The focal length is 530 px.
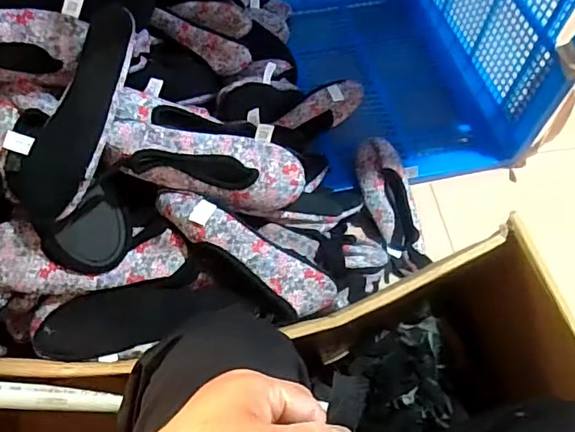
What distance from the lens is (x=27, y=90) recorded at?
0.66 m

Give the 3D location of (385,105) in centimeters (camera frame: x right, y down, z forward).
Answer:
(20.2, -22.7, 108.7)

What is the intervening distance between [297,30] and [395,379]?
77.5cm

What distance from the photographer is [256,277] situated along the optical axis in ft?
2.10

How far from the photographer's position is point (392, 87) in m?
1.13

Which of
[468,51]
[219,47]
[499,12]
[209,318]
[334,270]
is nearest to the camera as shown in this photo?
[209,318]

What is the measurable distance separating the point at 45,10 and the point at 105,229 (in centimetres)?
28.1

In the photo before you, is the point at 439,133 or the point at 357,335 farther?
the point at 439,133

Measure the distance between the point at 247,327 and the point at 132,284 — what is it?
300mm

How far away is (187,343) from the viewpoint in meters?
0.41

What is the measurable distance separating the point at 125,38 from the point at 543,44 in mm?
703

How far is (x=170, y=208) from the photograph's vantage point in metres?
0.65

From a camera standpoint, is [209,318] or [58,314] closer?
[209,318]

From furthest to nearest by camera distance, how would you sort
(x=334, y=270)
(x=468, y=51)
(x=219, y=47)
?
(x=468, y=51)
(x=219, y=47)
(x=334, y=270)

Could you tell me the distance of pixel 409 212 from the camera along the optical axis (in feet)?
3.05

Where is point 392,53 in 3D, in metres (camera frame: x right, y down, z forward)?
(0.239, -0.368, 1.195)

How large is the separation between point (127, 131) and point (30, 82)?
0.532ft

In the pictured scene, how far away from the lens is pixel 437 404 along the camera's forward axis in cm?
73.7

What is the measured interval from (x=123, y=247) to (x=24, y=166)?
0.15m

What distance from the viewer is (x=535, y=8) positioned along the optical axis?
2.997 feet

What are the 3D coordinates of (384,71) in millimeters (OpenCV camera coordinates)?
(212, -315, 1153)

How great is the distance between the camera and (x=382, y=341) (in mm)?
769

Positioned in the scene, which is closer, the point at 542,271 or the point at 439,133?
the point at 542,271
